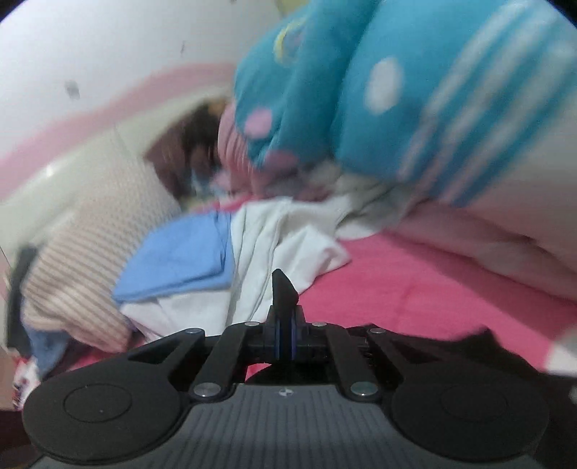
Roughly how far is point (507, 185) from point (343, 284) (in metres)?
0.192

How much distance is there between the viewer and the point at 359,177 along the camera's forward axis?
35.9 centimetres

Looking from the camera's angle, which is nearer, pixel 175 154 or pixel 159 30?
pixel 175 154

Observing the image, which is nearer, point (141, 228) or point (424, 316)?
point (424, 316)

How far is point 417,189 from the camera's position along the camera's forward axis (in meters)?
0.262

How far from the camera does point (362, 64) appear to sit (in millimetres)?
226

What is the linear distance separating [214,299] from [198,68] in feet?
4.112

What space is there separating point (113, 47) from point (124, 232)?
3.628 ft

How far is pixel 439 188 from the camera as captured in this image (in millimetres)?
211

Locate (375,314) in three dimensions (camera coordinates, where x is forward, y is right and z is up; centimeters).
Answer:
(23.1, 8.0, -6.1)

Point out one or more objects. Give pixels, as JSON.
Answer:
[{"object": "black garment", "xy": [283, 289]}]

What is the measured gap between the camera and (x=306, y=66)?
293mm

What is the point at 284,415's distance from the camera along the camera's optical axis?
0.162ft

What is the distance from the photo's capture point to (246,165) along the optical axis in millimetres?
576

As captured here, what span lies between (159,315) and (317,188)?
31.8cm

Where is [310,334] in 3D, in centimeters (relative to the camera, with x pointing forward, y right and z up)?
(10.0, 0.9, -3.3)

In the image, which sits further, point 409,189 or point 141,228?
point 141,228

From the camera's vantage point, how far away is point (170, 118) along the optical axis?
3.143 feet
